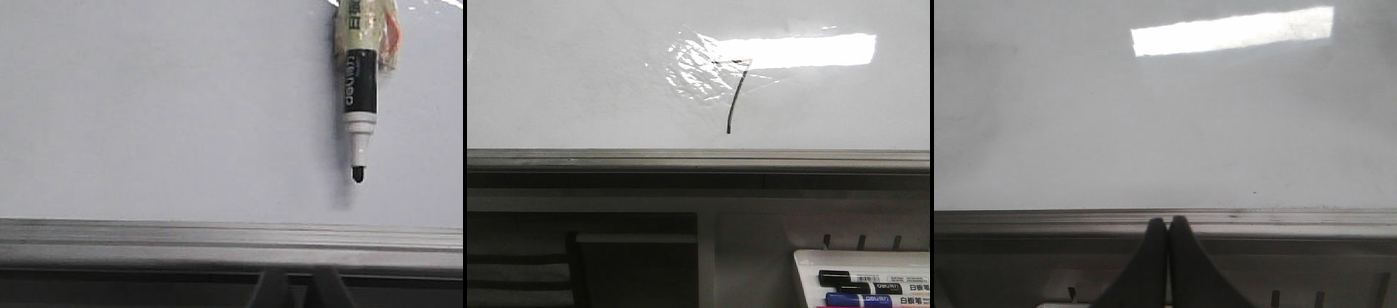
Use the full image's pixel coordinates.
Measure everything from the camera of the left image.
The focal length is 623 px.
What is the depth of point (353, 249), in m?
0.283
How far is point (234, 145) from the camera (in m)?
0.292
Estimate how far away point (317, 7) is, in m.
0.309
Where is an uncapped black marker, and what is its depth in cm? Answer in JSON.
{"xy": [360, 23], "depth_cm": 27.8}
